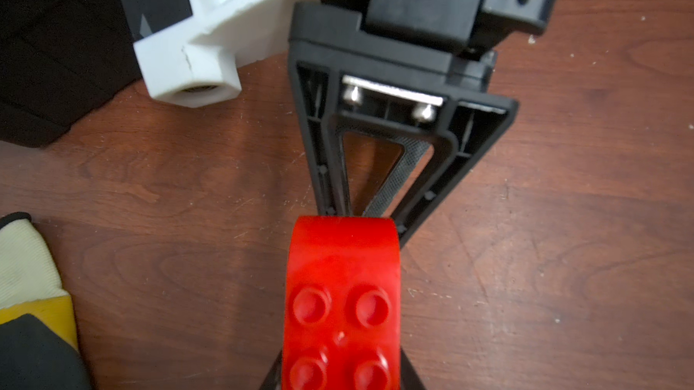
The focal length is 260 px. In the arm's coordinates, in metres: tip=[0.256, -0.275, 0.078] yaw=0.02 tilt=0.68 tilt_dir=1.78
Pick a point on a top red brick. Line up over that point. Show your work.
Top red brick: at (341, 285)
Spot straight below the gripper: (343, 349)
Gap right in the picture: about 0.004 m
Gap up in the picture: about 0.024 m
Picture right, in the arm's axes = (cos(yaw), sin(yaw)) = (cos(0.02), sin(0.02)) = (1.000, 0.020)
Picture up, in the arm's axes = (-sin(yaw), cos(yaw)) = (-0.020, 1.000)
Move = gap right * picture right + gap up * picture up = 0.004 * (1.000, 0.020) + 0.024 * (-0.020, 1.000) = (0.004, 0.024) m
New position = tip + move = (0.256, -0.275) + (0.004, 0.024) = (0.260, -0.251) m
Distance to move = sqrt(0.004^2 + 0.024^2) = 0.024 m
Lined up before the move (within 0.02 m)? 0.024 >= 0.02, so no
